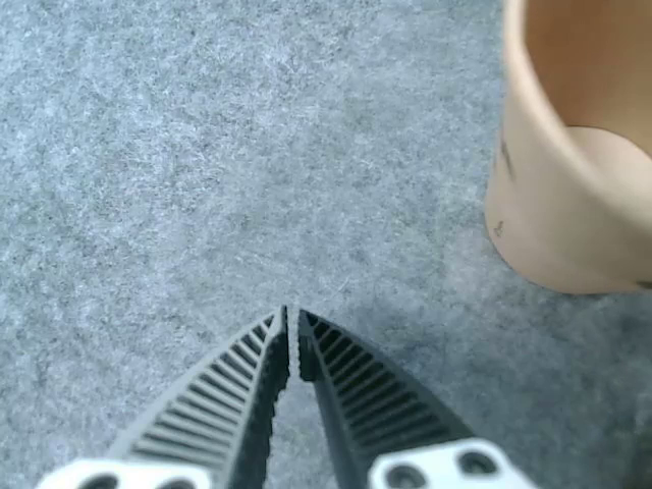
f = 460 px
I want to know how far point <344, 365> is from the camera.
around 100 mm
Camera distance of point <646, 144>?
around 128 mm
depth of point <405, 149>
around 142 mm
Measure how far point <405, 149> and point <124, 361> are from each other.
around 108 mm
Point <124, 361> is how far from the camera?
around 142 mm
